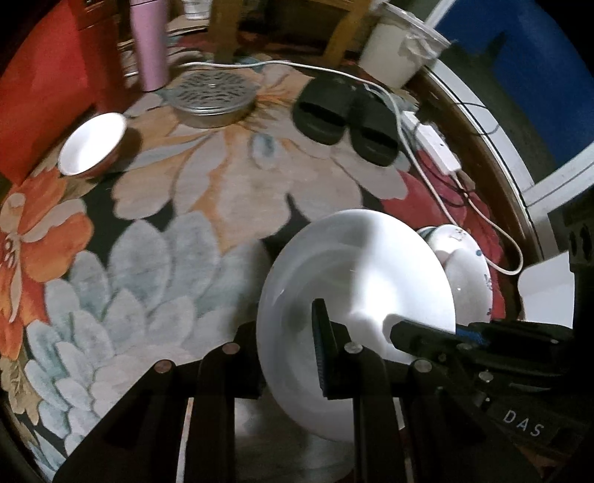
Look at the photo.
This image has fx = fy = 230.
the depth at point [388, 351]? Reply in plain English.
Close to 12.6 cm.
Range to point [170, 230]? Reply in plain English.
22.8 cm, roughly.
distance camera point [308, 206]
Reply in plain English.
It's 28.6 cm away.
Give me the direct distance from point [388, 351] to point [308, 206]. Reply in plain English.
Around 20.3 cm, point to point.
checking depth order, point [263, 333] or point [268, 179] nearer the camera? Reply in plain English.
Should be point [263, 333].
Are the camera and point [306, 349] separated by more than 8 cm? Write 1 for yes and 0 for no.
1
What's the depth of point [453, 316] in this frame? Reply in plain English.
The camera is 10.3 cm from point [453, 316].
what's the real distance point [268, 179] to point [453, 316]
Reply in plain English.
roughly 25.3 cm
